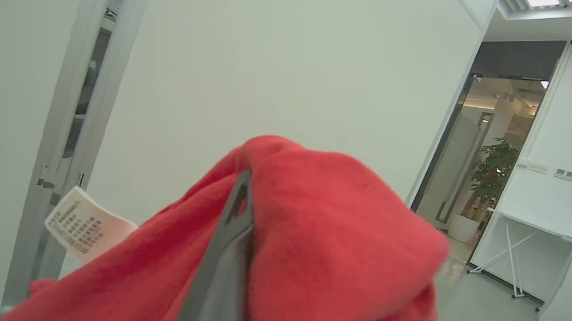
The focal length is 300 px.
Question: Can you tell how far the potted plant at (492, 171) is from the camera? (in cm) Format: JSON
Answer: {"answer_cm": 444.1}

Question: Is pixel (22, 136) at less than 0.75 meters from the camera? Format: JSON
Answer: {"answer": true}

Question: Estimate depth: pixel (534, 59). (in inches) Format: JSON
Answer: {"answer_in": 148.3}

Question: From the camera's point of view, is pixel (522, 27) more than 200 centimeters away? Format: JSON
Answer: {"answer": true}

